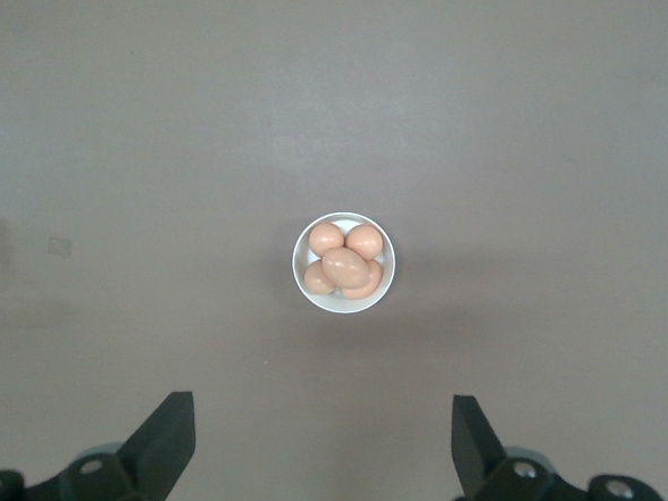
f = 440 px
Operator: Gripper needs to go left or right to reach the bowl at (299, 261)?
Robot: Left
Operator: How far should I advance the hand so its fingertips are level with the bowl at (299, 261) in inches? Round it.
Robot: 14in
